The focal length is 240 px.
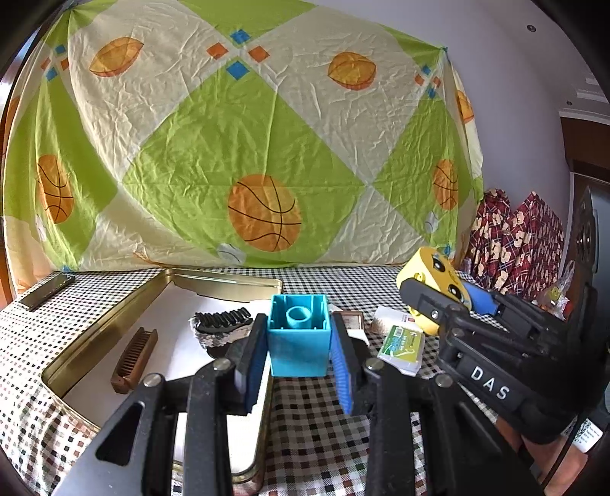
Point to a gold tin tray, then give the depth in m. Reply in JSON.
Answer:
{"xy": [114, 324], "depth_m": 0.205}

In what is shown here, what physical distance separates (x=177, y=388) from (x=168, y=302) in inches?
11.20

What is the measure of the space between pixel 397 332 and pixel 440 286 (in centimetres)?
16.0

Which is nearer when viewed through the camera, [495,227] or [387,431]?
[387,431]

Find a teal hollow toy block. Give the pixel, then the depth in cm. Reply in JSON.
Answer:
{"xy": [299, 336], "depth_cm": 10.8}

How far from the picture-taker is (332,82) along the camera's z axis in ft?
1.35

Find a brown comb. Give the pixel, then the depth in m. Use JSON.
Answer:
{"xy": [134, 361], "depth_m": 0.177}

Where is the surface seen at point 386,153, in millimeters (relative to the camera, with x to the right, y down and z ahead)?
(217, -264, 501)

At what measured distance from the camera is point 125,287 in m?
0.36

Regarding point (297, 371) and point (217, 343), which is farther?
point (217, 343)

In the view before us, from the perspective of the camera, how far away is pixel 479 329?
8.3 centimetres

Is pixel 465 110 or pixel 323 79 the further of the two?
pixel 465 110

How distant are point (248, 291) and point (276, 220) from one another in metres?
0.18

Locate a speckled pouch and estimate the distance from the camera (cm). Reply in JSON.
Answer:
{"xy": [223, 324], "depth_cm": 23.0}

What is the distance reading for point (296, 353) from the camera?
11.3 centimetres

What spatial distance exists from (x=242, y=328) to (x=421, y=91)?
0.75 m

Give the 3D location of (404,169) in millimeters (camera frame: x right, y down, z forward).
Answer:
(276, -237, 529)

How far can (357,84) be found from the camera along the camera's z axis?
427 millimetres

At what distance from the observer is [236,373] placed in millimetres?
74

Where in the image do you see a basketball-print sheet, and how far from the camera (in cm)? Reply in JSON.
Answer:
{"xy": [248, 153], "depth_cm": 41.1}

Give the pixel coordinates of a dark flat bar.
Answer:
(48, 292)

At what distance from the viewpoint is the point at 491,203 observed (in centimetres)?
68.5

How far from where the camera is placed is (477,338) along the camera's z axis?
7.8 cm
